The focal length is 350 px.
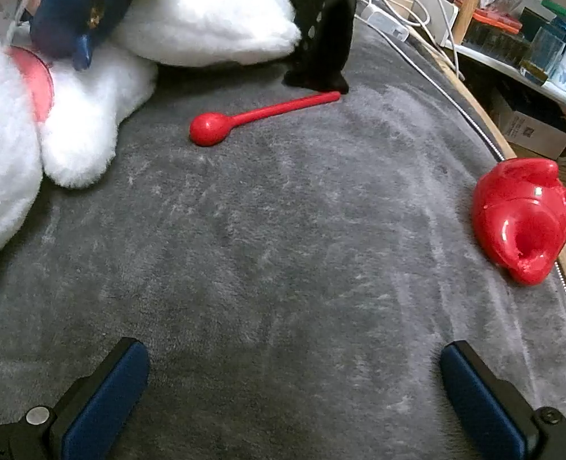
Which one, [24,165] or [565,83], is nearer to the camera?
[24,165]

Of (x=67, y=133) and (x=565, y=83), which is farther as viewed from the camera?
(x=565, y=83)

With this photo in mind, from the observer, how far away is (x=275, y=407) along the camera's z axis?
3.97 inches

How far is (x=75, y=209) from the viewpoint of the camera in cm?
13.8

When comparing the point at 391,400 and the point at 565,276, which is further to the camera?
the point at 565,276

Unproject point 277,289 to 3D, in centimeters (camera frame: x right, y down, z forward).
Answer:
(-0.2, 2.3, 13.0)

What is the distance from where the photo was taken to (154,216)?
14.3 cm

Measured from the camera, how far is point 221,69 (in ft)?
0.79

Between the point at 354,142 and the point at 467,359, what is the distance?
0.14 meters

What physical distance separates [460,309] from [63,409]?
0.15 meters

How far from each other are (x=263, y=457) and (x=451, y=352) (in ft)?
0.24

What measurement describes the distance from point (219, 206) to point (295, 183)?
0.132 ft

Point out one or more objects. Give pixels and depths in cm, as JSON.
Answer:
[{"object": "glossy red plastic spoon", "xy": [250, 117], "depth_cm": 19.7}, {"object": "matt grey fleece blanket", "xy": [296, 288], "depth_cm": 13.1}, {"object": "red cup", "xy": [523, 220], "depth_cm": 15.1}]

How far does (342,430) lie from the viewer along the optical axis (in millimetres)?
98

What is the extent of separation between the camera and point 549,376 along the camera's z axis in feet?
0.39

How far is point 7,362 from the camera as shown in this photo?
3.51 inches

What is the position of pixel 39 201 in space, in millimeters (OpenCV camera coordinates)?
(-119, -15, 138)

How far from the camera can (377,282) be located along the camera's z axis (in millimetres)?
139
